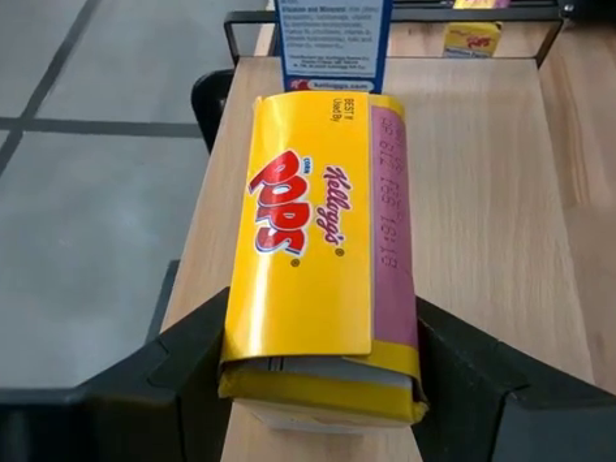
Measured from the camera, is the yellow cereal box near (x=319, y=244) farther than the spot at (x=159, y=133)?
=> nope
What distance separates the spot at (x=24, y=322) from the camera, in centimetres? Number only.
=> 127.8
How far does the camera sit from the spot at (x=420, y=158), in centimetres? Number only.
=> 23.8
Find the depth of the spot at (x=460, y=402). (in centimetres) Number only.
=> 7.1
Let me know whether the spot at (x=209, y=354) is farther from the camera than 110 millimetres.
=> nope
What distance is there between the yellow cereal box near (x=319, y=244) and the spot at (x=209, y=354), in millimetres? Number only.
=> 29
